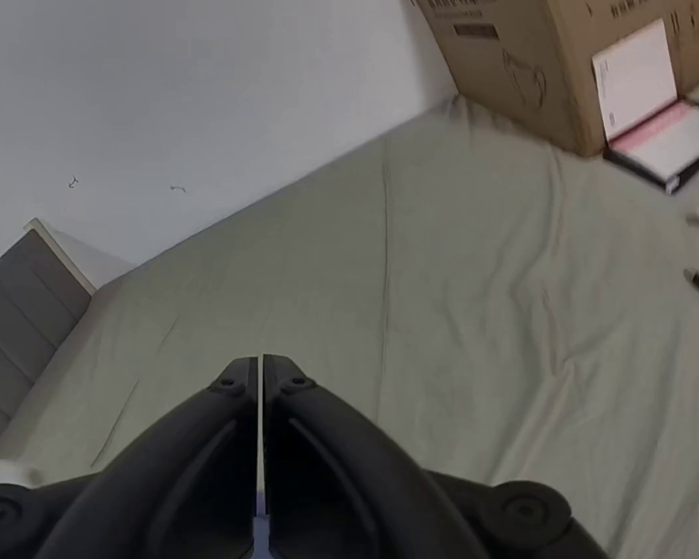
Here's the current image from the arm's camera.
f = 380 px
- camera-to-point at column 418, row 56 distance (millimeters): 960
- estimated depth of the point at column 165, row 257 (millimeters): 1169
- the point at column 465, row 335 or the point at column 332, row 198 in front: point at column 465, row 335
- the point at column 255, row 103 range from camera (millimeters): 974
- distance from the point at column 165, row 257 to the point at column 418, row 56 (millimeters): 1045
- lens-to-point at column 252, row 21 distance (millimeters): 831
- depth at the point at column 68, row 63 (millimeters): 780
